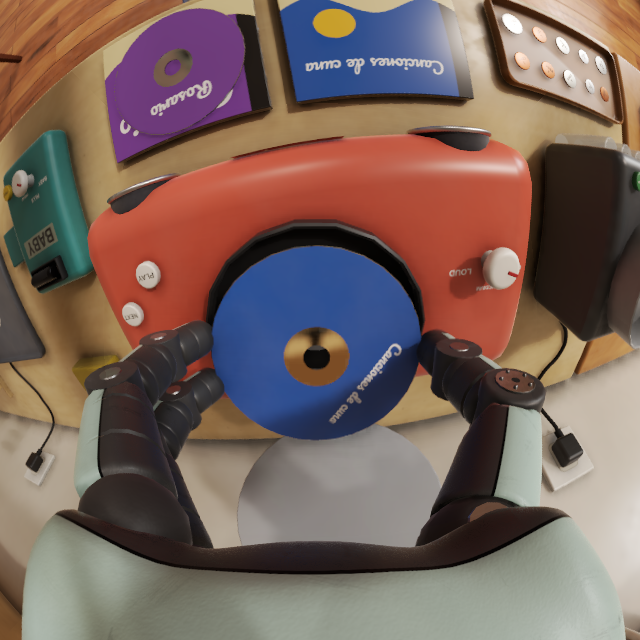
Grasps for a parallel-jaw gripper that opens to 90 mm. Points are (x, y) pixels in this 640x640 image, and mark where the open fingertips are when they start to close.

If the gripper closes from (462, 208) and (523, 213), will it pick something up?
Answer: No

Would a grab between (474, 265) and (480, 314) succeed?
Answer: No

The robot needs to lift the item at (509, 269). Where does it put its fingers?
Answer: [[472, 292], [508, 229]]

